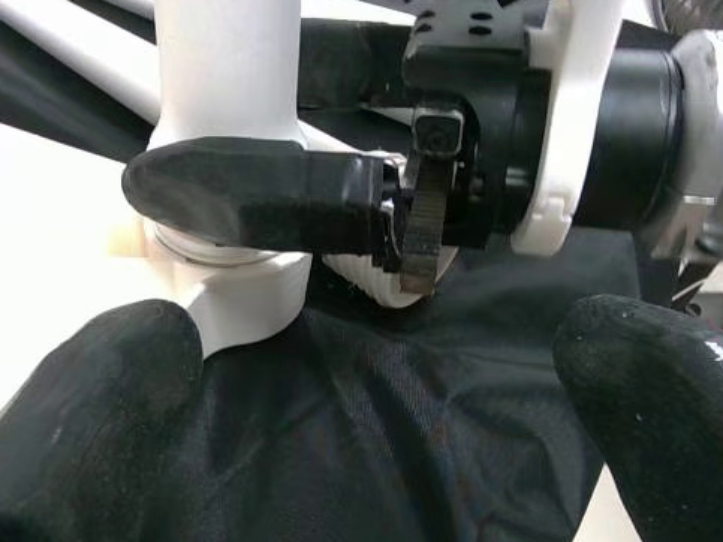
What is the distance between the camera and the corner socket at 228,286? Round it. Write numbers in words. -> eighteen centimetres
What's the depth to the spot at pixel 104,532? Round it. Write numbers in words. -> six centimetres
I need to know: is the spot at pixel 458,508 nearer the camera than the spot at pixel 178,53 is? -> no
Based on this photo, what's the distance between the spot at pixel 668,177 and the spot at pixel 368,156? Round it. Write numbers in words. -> seven centimetres
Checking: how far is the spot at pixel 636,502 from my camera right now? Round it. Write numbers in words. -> eight centimetres
